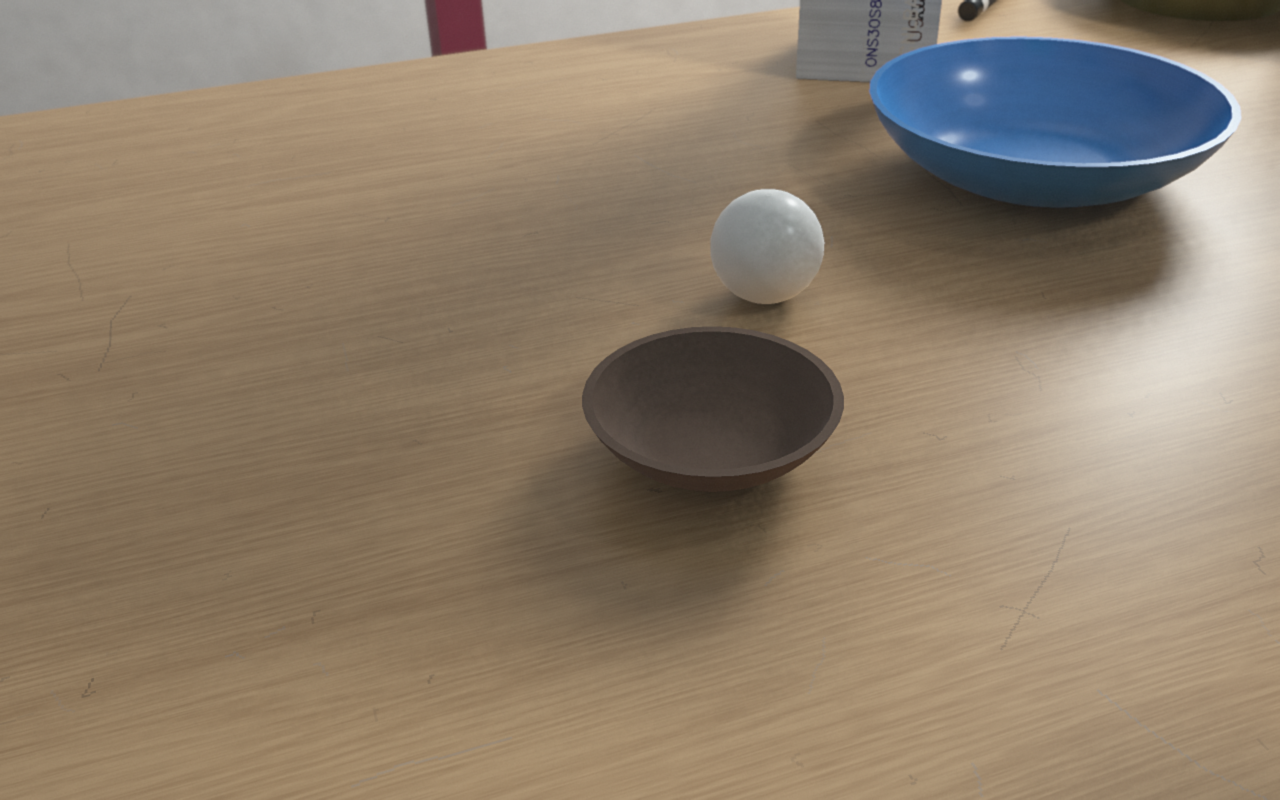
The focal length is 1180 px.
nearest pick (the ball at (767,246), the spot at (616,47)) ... ball at (767,246)
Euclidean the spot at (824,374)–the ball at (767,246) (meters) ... 0.065
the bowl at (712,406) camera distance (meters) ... 0.364
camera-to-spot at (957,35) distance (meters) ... 0.655
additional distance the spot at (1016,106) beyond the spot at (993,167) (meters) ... 0.101
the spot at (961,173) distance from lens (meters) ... 0.454
